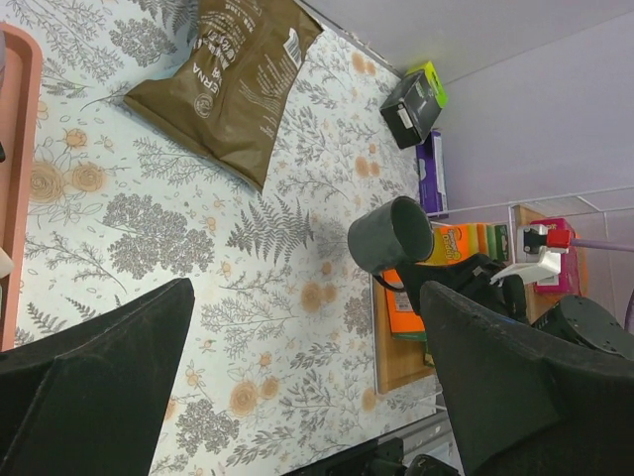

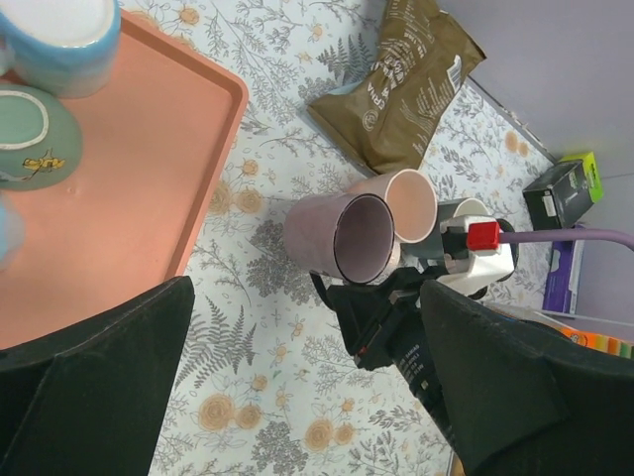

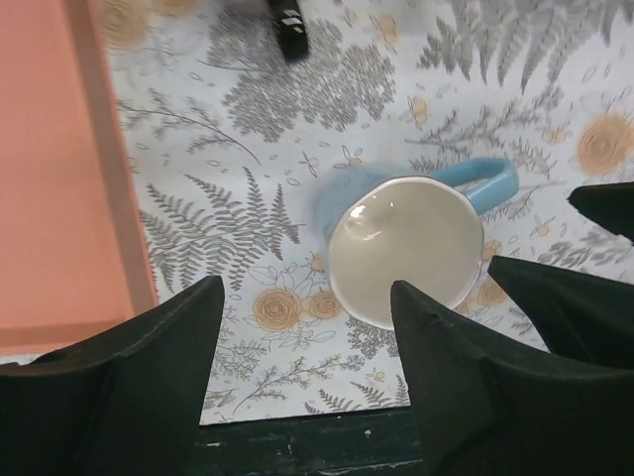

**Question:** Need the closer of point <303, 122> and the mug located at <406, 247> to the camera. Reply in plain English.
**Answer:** It looks like the mug located at <406, 247> is nearer.

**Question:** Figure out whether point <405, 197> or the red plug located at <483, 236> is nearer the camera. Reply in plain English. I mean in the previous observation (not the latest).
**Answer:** Pretty sure it's the red plug located at <483, 236>.

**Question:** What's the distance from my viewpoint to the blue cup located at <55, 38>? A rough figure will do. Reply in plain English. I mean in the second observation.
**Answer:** Its depth is about 26 centimeters.

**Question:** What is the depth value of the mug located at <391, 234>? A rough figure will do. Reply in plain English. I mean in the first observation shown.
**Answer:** That's 49 centimeters.

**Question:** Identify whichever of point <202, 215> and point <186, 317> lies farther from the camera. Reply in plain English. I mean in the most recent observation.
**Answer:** Point <202, 215>.

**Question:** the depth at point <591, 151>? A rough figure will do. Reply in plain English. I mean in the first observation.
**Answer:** Roughly 70 centimeters from the viewpoint.

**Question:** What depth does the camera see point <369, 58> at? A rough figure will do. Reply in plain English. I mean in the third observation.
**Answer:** Its depth is about 27 centimeters.

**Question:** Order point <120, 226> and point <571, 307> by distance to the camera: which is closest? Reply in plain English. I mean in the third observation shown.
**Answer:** Pretty sure it's point <571, 307>.

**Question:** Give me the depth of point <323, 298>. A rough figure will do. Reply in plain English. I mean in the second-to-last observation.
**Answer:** Approximately 42 centimeters.

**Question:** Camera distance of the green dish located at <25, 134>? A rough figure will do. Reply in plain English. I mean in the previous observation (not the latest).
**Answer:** The depth is 28 centimeters.

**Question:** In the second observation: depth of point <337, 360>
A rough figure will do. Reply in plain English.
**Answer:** About 51 centimeters.

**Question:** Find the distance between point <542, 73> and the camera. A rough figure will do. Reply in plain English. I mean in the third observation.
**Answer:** Estimated at 28 centimeters.

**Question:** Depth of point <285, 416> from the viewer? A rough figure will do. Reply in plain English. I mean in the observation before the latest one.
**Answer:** Close to 47 centimeters.

